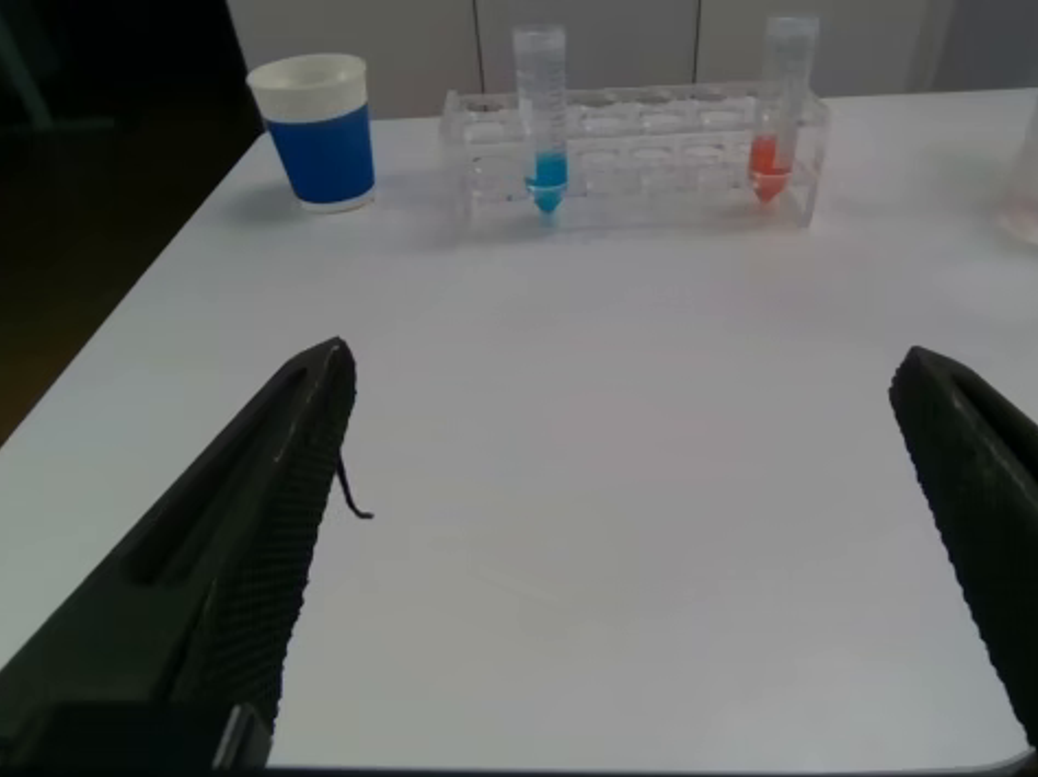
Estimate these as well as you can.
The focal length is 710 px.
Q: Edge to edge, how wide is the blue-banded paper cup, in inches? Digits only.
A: 2.5
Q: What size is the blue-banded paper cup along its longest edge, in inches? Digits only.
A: 4.1
